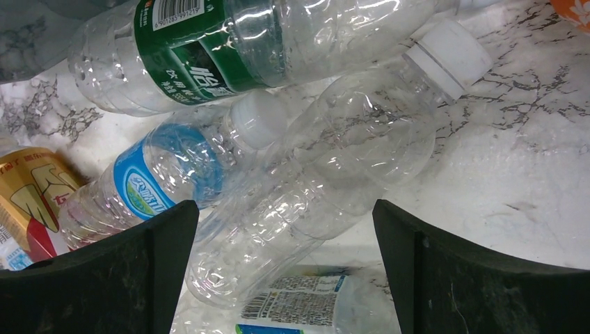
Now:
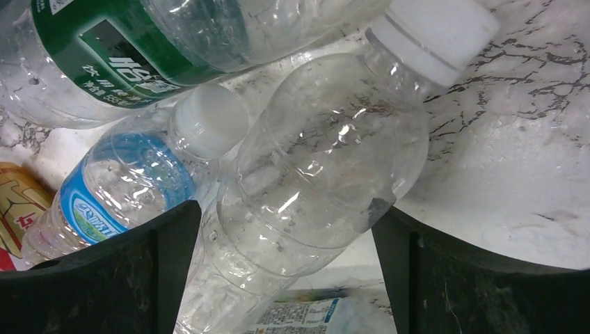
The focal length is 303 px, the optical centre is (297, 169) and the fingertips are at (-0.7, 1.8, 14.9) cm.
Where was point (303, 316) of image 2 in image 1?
[314, 285]
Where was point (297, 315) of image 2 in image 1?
[308, 284]
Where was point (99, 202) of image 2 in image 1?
[154, 177]
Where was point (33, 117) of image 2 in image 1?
[104, 102]
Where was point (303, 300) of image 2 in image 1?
[311, 275]
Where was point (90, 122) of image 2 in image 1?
[149, 111]
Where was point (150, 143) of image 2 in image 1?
[191, 135]
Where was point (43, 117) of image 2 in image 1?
[113, 103]
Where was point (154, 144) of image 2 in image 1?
[194, 136]
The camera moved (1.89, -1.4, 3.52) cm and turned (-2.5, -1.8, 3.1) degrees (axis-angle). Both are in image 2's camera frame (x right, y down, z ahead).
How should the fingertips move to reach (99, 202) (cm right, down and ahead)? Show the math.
Match in image 1: (154, 177)
Lens distortion: small
Without the rotation = (154, 177) rotated by (2.5, 1.8, -3.1) degrees = (166, 171)
Disparity in x = 166 - 99 = 67 px
Pixels from centre = 166 - 297 = -131 px
Depth = (focal length * move right - pixels from centre * move ahead) / disparity = (303 * 1.89 - (-131) * 3.52) / 67 = (572.67 - (-461.12)) / 67 = 1033.79 / 67 = 15.4 cm
Right of the camera = (x - centre x) * depth / focal length = (99 - 297) * 15.4 / 303 = -10.1 cm
Down from the camera = (y - centre y) * depth / focal length = (202 - 169) * 15.4 / 303 = 1.7 cm
From the fingertips = (right, down, depth) - fingertips = (-10.1, 1.7, 15.4) - (-0.7, 1.8, 14.9) = (-9.4, -0.1, 0.5) cm
If I closed now, would that point be between the fingertips? no
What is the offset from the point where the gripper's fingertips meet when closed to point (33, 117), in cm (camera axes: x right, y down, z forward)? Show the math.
Match in image 1: (104, 102)
Lens distortion: small
Without the rotation = (104, 102) rotated by (2.5, 1.8, -3.1) degrees = (112, 100)
Disparity in x = 112 - 33 = 79 px
Pixels from centre = 112 - 297 = -185 px
Depth = (focal length * move right - pixels from centre * move ahead) / disparity = (303 * 1.89 - (-185) * 3.52) / 79 = (572.67 - (-651.2)) / 79 = 1223.87 / 79 = 15.5 cm
Right of the camera ~ -13.7 cm
Down from the camera ~ -2.7 cm
From the fingertips = (right, down, depth) - fingertips = (-13.7, -2.7, 15.5) - (-0.7, 1.8, 14.9) = (-13.0, -4.5, 0.6) cm
If I closed now, would that point be between the fingertips? no
